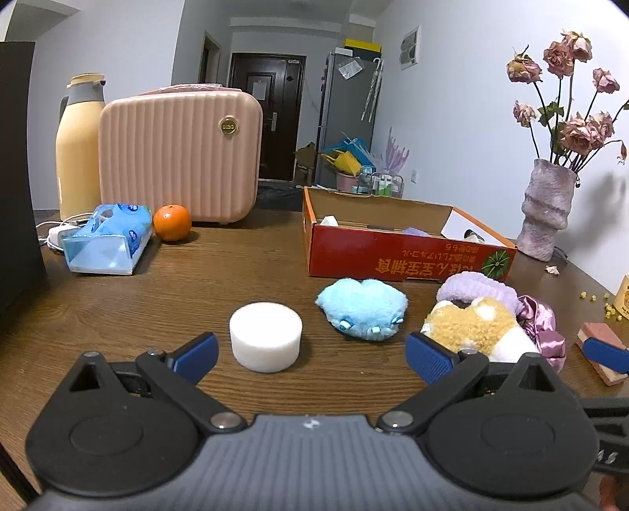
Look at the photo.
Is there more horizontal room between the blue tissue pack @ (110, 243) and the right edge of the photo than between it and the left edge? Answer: Yes.
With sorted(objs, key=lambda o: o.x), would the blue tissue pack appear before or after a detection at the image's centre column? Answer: Before.
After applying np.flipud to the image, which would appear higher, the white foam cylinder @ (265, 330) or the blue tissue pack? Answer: The white foam cylinder.
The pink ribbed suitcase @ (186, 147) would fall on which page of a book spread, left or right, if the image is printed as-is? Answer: Left.
